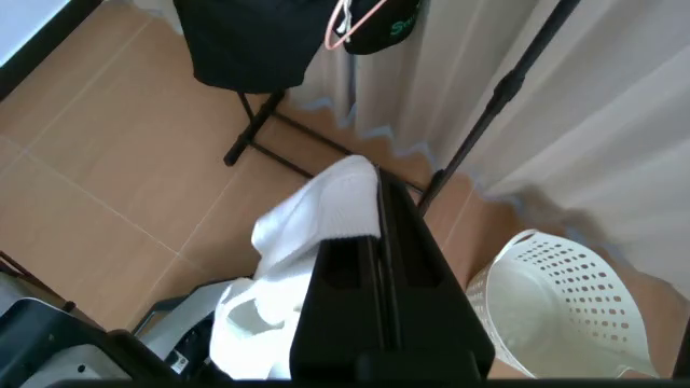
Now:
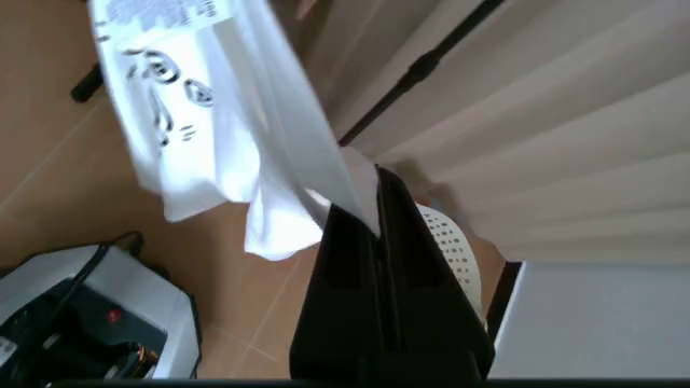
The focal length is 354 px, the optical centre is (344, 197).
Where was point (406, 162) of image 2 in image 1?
[528, 189]
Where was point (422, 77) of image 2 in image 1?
[509, 97]
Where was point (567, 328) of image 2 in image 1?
out of view
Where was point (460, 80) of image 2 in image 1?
[572, 92]
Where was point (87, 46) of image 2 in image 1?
[236, 121]
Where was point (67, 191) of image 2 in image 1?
[222, 236]
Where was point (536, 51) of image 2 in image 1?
[659, 42]
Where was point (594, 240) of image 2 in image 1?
out of view
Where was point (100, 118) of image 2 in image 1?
[245, 175]
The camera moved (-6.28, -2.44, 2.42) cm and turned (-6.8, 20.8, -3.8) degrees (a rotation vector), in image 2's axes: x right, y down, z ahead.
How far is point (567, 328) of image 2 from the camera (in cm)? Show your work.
Match in image 1: out of view, so can't triangulate
Estimated depth ~ 117.8 cm
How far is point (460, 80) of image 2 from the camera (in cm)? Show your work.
Match in image 1: (572, 92)
Lens distortion: small
With the camera's turn undone = (572, 92) rotated by (6.8, -20.8, 3.8) degrees = (431, 73)
Disparity in x = 431 - 460 = -29 px
Pixels from centre = 431 - 344 = 87 px
Depth = (focal length * move right - pixels from centre * move ahead) / disparity = (354 * (-6.28) - 87 * 2.42) / (-29) = (-2223.12 - 210.54) / (-29) = -2433.66 / (-29) = 83.9 cm
